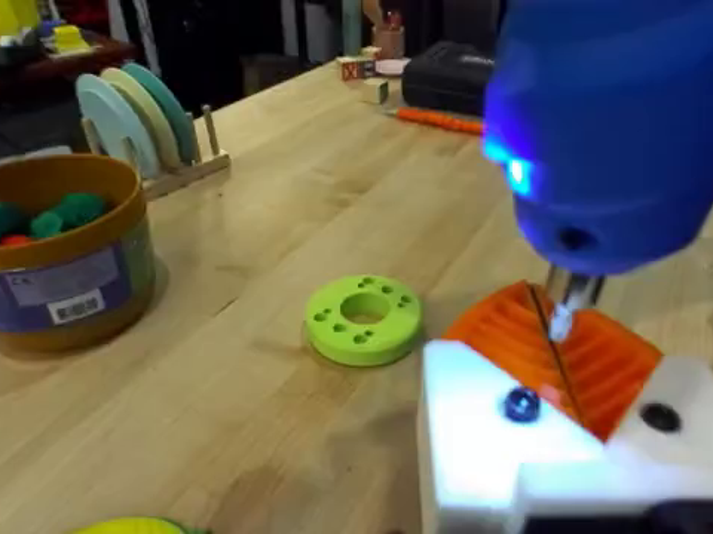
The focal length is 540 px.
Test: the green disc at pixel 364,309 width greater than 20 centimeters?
no

